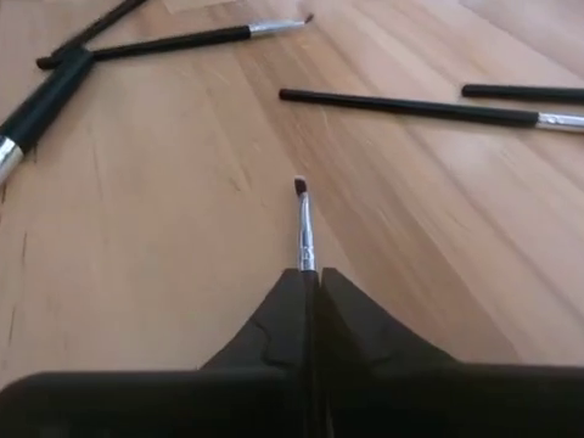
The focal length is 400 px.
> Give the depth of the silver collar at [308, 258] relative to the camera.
Close to 12.8 cm.
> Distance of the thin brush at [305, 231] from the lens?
I'd say 13.7 cm.
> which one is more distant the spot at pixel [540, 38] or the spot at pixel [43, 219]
The spot at pixel [540, 38], it's more distant.
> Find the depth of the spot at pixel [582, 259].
The camera is 13.3 cm from the spot at pixel [582, 259].
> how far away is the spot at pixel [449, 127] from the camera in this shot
17.5 cm, roughly.
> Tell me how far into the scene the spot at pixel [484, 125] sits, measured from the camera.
17.5 cm or so.
